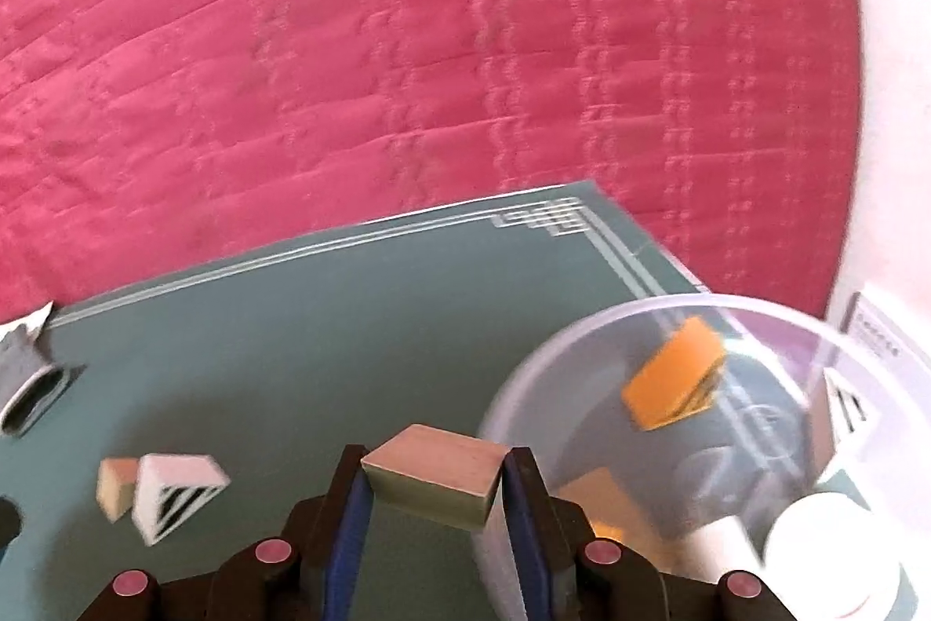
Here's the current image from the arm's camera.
Query: Which side of the orange block at [673, 378], right or left in the image, would need padding to protect it from a sideways knock against the brown wooden block at [438, 476]?
Result: left
Query: If the wrist rolled 180 degrees so the camera is upside down, would the brown wooden block at [438, 476] show up to the left or right of the tan block at [115, 484]?
Result: left
Query: Taking image rows numbered from the bottom, is the row of the orange block at [673, 378] minus the row of the tan block at [115, 484] negative or positive?
Result: positive
Query: After applying np.flipud to the image, which would appear lower, the tan block at [115, 484] or the orange block at [673, 378]?
Result: the orange block
Query: To move the view from the tan block at [115, 484] over to the orange block at [673, 378], should the camera pan left or right?
Result: right
Query: In a smallest-to-largest lineup, would putting the orange block at [673, 378] before the brown wooden block at [438, 476] be a mistake?
Result: yes
